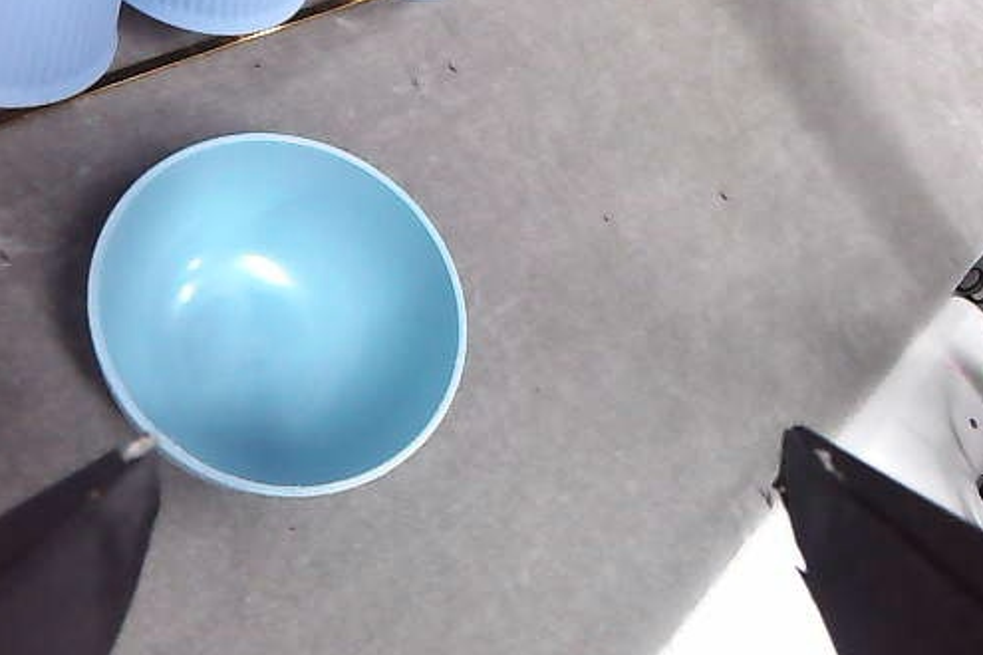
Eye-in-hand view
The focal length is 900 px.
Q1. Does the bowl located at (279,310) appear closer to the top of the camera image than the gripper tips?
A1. yes

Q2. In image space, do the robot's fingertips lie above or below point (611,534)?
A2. above

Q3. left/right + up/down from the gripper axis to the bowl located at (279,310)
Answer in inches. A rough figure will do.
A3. left 3 inches, down 3 inches

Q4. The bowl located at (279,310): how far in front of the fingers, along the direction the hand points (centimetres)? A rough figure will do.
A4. 19 centimetres

